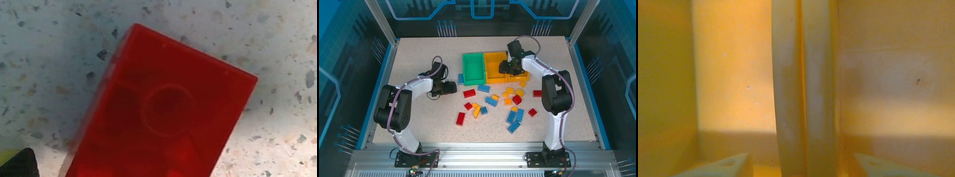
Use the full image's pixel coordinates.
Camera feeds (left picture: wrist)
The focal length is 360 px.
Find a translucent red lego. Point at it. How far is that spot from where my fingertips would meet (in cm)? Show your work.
Where the fingertips would meet: at (178, 169), depth: about 9.3 cm
Translucent red lego: at (154, 135), depth: about 8.3 cm
Ahead = object depth - fingertip depth = 8.3 - 9.3 = -1.0 cm
Right of the fingertips: about -0.6 cm
Down from the fingertips: about -1.1 cm
Total distance = sqrt(ahead^2 + right^2 + down^2) = sqrt((-1.0)^2 + (-0.6)^2 + (-1.1)^2) = 1.6 cm
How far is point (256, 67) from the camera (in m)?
0.109
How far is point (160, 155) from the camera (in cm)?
8.4
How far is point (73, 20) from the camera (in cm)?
9.8
